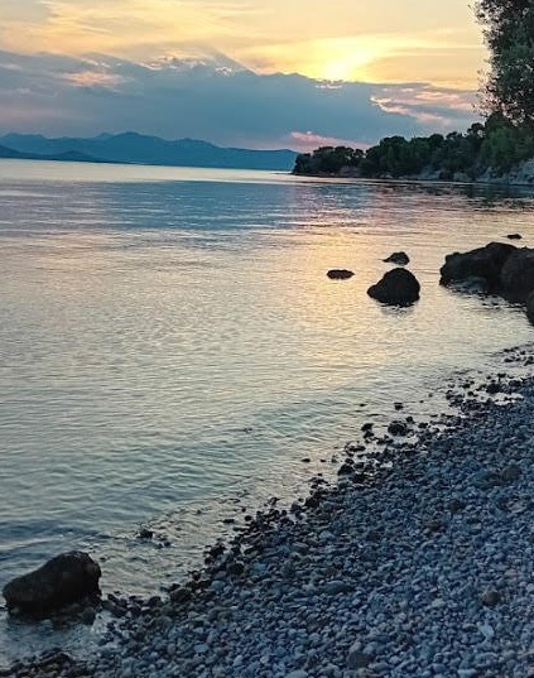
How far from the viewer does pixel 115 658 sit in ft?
37.6

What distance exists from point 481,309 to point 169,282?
61.2 ft

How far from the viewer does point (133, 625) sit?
12332 mm

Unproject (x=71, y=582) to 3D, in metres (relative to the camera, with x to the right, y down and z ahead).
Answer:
(-2.75, 3.43, 13.03)

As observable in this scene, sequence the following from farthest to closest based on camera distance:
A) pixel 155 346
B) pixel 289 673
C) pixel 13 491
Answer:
1. pixel 155 346
2. pixel 13 491
3. pixel 289 673

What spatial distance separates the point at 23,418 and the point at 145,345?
10076mm

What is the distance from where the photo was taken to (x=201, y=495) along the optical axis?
1740 cm

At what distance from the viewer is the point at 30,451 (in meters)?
20.2

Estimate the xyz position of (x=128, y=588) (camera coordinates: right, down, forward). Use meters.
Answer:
(-2.04, 3.69, 13.62)

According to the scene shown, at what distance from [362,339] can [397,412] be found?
10441 mm

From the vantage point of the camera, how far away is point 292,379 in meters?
26.7

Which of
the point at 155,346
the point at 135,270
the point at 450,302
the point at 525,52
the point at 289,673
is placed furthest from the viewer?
the point at 135,270

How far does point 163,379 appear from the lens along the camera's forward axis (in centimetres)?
2703

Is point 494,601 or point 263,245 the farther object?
point 263,245

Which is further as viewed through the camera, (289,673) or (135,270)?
(135,270)

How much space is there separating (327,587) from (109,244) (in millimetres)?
61334

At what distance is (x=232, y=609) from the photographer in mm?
12245

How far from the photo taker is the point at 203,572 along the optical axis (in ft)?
45.3

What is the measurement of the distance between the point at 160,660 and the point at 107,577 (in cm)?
316

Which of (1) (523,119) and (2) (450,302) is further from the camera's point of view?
(2) (450,302)

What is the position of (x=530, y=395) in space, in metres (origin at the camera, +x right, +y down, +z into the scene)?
(6.74, 1.45, 22.35)

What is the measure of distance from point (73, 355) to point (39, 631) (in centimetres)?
1877

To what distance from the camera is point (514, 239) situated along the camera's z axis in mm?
68112
